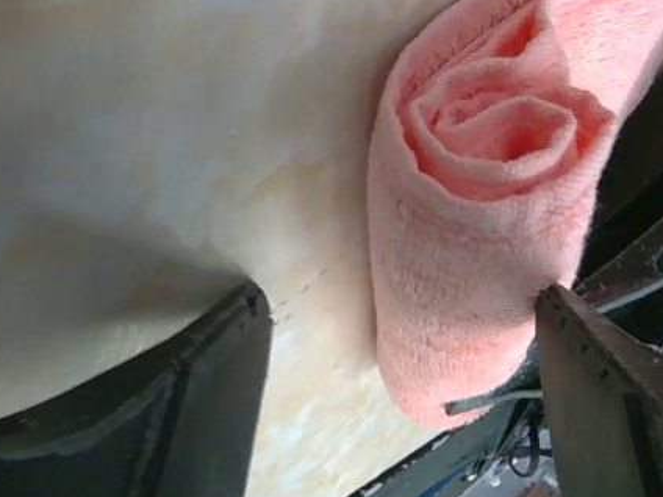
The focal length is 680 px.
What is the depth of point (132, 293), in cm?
12.0
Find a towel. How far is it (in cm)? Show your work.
Pixel: (519, 78)
Endpoints: (411, 43), (609, 151)
Apparent size = √((609 − 411)² + (151 − 43)²) = 226 px
True size ≈ 4.5 cm
Distance from the camera = focal length × true size ÷ apparent size = 680 × 4.5 ÷ 226 = 13.5 cm
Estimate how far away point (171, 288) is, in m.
0.128
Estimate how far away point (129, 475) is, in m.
0.070
